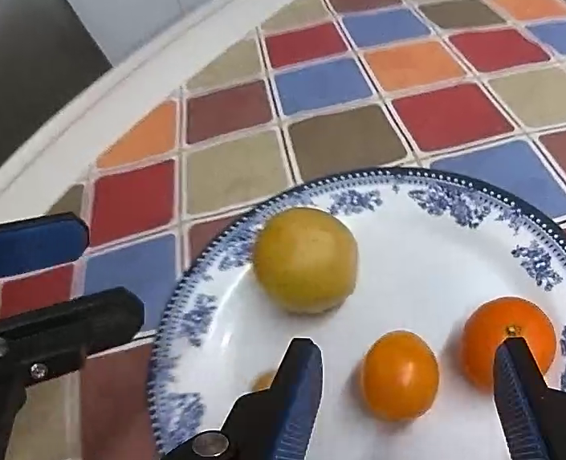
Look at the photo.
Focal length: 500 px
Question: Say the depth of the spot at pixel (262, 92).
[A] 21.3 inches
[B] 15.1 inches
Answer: [B] 15.1 inches

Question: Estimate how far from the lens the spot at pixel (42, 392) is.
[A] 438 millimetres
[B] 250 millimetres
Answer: [B] 250 millimetres

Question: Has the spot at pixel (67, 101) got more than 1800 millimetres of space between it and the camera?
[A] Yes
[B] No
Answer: [B] No

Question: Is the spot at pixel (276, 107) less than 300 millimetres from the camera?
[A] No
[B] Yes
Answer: [A] No

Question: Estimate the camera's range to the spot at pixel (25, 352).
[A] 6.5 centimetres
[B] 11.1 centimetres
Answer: [B] 11.1 centimetres

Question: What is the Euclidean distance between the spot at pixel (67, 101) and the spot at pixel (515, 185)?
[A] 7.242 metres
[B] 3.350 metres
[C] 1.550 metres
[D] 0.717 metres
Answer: [D] 0.717 metres

